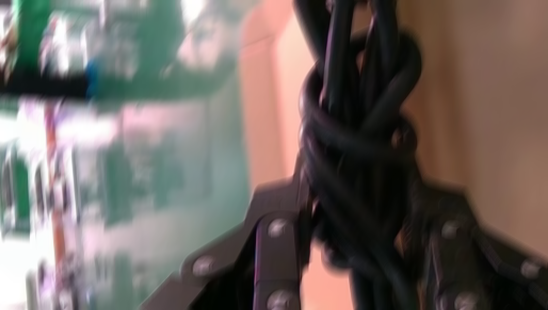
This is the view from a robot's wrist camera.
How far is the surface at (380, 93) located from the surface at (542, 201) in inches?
approximately 4.7 inches
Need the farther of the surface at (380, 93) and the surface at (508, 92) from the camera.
the surface at (508, 92)
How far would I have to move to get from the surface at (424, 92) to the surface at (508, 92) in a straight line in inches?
approximately 2.1 inches
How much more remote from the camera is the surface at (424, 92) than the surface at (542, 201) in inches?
approximately 2.2 inches
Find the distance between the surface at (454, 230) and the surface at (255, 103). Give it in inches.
approximately 12.2 inches
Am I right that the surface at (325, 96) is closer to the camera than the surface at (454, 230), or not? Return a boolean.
false
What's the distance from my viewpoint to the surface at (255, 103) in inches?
approximately 16.2 inches
